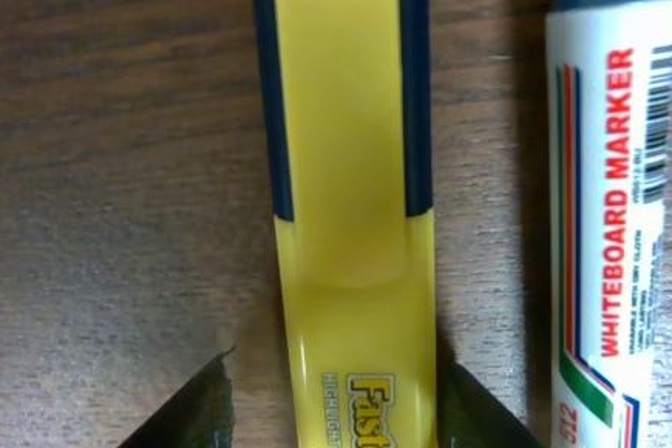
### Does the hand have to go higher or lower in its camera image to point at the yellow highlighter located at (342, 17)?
The answer is up.

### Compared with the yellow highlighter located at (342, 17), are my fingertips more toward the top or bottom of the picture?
The fingertips are closer to the bottom edge than the yellow highlighter located at (342, 17).

